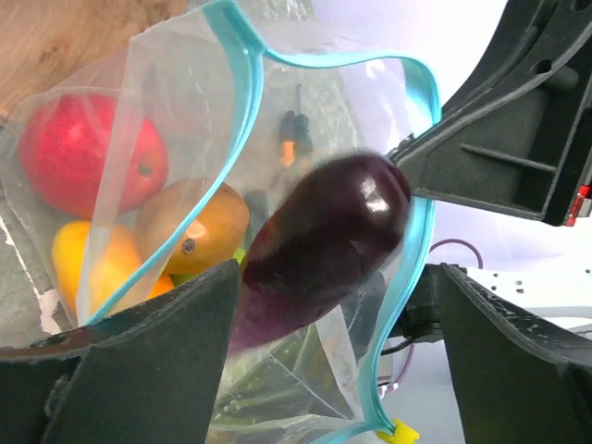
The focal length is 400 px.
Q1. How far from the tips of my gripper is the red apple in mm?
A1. About 185 mm.

